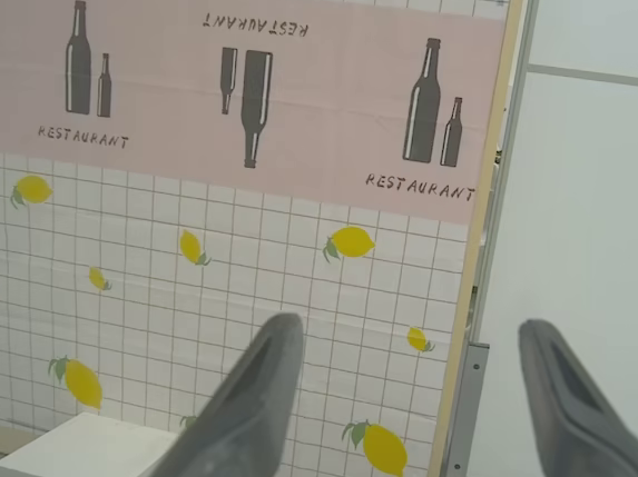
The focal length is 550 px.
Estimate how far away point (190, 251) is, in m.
0.952
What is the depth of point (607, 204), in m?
0.981
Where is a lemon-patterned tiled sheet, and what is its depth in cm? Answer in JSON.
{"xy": [58, 285], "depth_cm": 100.9}
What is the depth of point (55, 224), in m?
0.986
